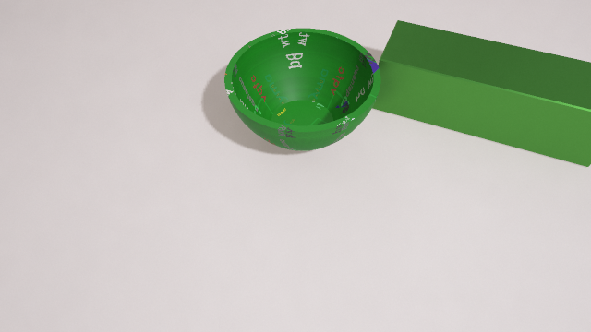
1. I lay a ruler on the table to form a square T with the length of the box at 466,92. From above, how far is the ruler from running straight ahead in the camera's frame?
22°
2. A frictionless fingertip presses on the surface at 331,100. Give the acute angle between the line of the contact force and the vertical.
50°
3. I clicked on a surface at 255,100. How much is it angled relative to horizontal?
56°
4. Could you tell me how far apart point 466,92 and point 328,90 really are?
9 centimeters
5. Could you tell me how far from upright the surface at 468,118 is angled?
0°
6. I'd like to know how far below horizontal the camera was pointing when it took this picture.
52°
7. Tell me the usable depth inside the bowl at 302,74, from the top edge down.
4 centimeters
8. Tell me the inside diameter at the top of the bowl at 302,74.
9 centimeters
